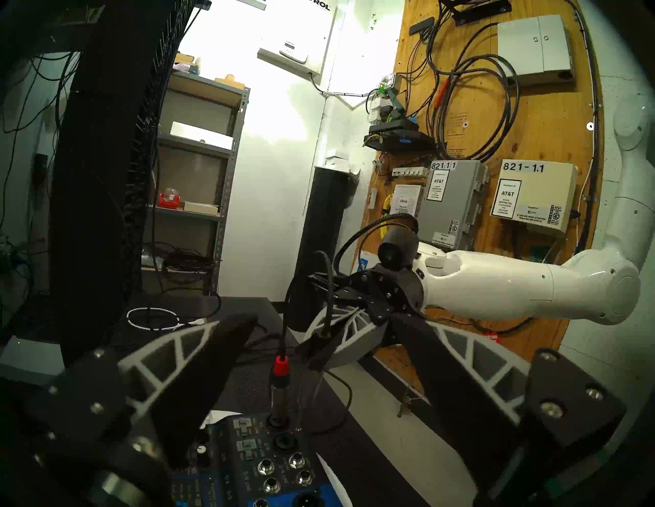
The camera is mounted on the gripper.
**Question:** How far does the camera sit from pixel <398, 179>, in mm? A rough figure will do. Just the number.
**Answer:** 1420

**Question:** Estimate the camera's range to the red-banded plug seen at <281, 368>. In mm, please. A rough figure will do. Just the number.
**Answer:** 199

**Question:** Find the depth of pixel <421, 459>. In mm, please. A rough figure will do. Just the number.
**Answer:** 922

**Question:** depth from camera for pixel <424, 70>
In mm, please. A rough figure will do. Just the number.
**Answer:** 1313

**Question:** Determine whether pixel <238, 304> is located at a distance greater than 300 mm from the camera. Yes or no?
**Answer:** Yes.

